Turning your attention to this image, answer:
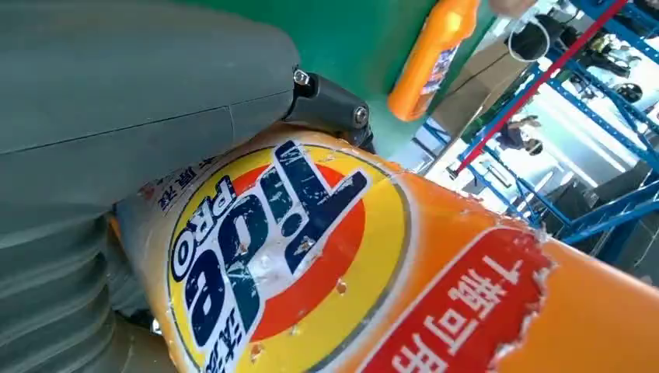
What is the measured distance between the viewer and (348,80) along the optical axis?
20.93 inches

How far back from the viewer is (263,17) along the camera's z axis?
323 millimetres
